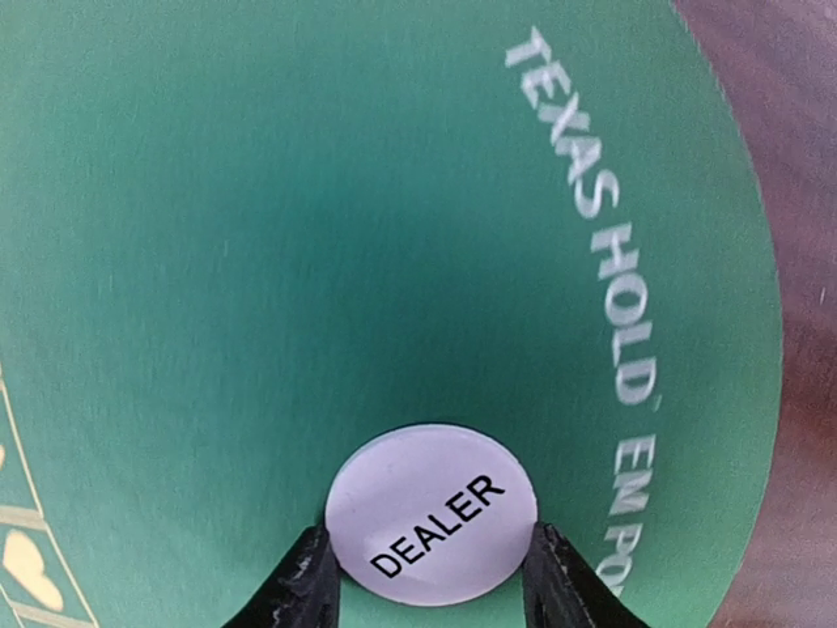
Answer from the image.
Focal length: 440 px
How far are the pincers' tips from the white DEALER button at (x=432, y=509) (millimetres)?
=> 12
